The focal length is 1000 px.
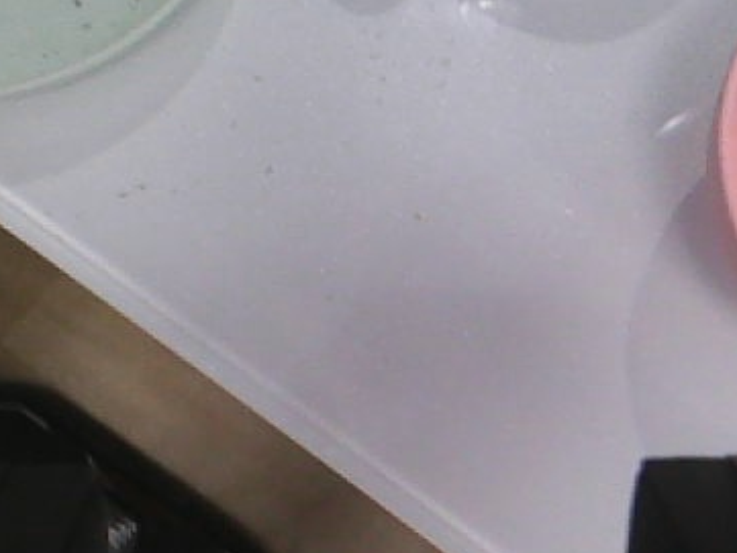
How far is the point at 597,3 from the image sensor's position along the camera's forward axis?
32.5 centimetres

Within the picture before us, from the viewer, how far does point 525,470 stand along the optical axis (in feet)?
0.968

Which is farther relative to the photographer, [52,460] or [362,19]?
[52,460]

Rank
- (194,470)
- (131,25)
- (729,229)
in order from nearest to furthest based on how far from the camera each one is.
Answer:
(729,229) < (131,25) < (194,470)

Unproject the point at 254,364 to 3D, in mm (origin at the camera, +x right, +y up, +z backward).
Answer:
(-34, -26, -301)

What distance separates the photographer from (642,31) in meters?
0.323

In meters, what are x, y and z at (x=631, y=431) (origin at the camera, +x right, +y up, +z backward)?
(0.077, -0.045, -0.297)

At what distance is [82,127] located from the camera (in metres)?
0.314

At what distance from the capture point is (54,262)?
309 millimetres

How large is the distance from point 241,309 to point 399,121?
7.7cm

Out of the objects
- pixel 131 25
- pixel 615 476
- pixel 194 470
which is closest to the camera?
pixel 615 476

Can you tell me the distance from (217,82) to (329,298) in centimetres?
7.8

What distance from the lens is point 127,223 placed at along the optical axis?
308mm

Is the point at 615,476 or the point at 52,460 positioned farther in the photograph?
the point at 52,460

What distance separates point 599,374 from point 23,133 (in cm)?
19.2

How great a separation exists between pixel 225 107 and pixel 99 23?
0.157ft

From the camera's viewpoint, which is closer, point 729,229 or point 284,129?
point 729,229

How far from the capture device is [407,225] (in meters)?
0.309

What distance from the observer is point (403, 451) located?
296 mm

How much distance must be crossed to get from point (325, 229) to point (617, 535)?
0.124 metres

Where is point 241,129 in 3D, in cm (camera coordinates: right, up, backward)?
(-4.0, 4.6, -31.4)

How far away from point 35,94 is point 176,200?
2.24 inches

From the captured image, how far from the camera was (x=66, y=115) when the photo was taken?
1.031 feet
